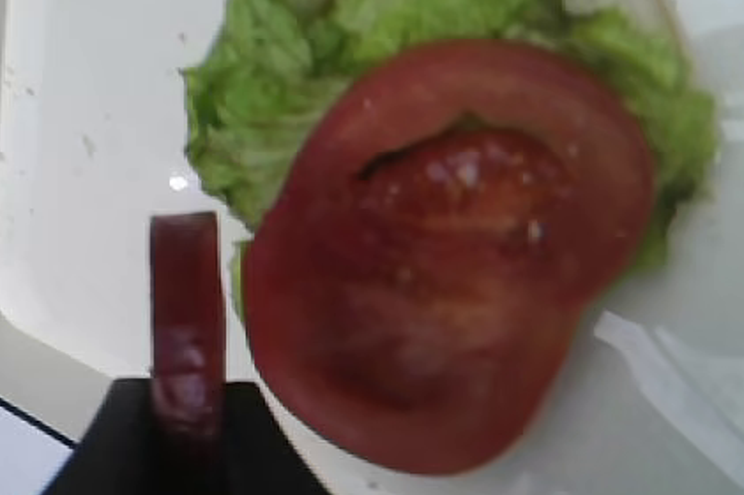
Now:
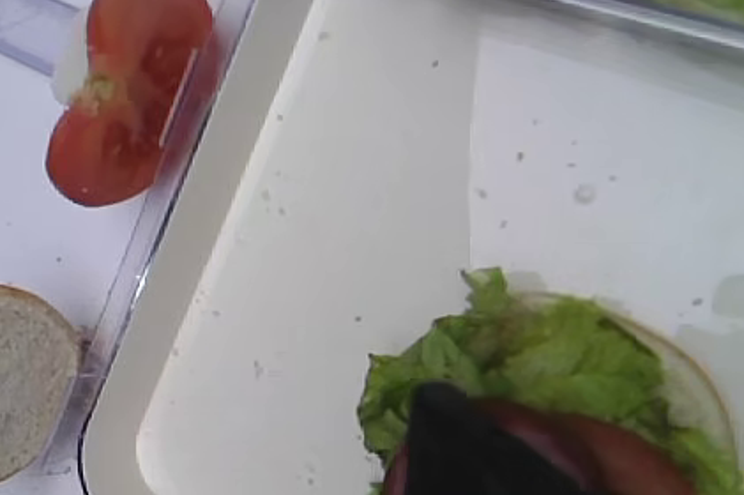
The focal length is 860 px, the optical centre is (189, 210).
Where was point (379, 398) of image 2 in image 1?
[197, 118]
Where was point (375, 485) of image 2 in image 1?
[238, 244]
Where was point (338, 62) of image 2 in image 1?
out of view
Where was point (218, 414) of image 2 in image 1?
[61, 214]
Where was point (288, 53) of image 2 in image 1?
out of view
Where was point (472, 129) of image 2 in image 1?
out of view
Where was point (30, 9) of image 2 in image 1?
out of view
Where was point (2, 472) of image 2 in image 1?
out of view
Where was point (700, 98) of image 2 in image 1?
out of view
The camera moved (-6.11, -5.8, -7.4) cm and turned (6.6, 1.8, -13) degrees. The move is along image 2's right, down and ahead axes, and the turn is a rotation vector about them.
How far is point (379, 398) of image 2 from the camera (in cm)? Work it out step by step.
Same point in image 1: (197, 118)
Lens distortion: small
With the camera's turn undone = (197, 118) rotated by (-6.6, -1.8, 13) degrees = (179, 218)
Shift in x = 179 - 379 = -200 px
Pixels from centre = 179 - 189 = -10 px
Depth = (focal length * move right - pixels from centre * move ahead) / shift = (860 * (-6.11) - (-10) * (-7.4)) / (-200) = (-5254.6 - 74) / (-200) = -5328.6 / (-200) = 26.6 cm
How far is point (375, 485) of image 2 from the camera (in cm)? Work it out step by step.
Same point in image 1: (238, 244)
Lens distortion: small
With the camera's turn undone = (238, 244) rotated by (-6.6, -1.8, 13) degrees = (191, 350)
Shift in x = 191 - 375 = -184 px
Pixels from centre = 191 - 189 = 2 px
Depth = (focal length * move right - pixels from centre * move ahead) / shift = (860 * (-6.11) - 2 * (-7.4)) / (-184) = (-5254.6 - (-14.8)) / (-184) = -5239.8 / (-184) = 28.5 cm
